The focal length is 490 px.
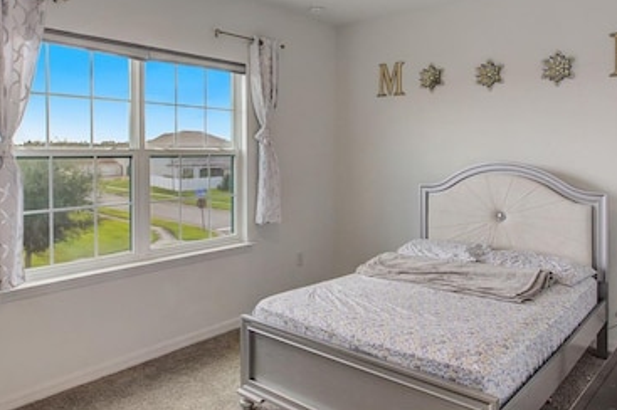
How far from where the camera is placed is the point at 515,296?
2.60m

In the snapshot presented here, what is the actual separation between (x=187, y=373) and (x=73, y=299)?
78 cm

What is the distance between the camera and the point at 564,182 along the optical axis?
328cm

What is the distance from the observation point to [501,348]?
205 centimetres

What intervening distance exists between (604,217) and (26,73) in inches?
135

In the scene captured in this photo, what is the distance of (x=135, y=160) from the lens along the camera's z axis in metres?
3.15

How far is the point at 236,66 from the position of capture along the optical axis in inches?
141

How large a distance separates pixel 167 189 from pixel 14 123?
1.08 meters

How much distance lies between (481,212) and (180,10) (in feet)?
8.24

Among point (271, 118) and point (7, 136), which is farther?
point (271, 118)

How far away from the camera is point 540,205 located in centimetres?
329

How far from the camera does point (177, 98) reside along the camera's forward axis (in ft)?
11.0

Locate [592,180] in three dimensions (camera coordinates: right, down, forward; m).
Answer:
(1.88, -0.17, 3.24)

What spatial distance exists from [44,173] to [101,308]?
84cm

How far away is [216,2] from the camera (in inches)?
133

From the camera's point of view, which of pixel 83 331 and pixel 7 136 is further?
pixel 83 331

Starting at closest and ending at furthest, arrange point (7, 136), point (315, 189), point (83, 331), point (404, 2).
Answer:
point (7, 136) → point (83, 331) → point (404, 2) → point (315, 189)

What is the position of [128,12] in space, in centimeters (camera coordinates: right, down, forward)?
(-109, -117, 292)

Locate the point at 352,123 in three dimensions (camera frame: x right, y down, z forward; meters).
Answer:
(0.40, -0.75, 4.42)

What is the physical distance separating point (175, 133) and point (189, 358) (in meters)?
1.46

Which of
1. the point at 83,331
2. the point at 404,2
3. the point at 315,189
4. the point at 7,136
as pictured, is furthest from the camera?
the point at 315,189

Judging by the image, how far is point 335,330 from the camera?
2306 millimetres

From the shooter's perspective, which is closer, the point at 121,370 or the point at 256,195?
the point at 121,370
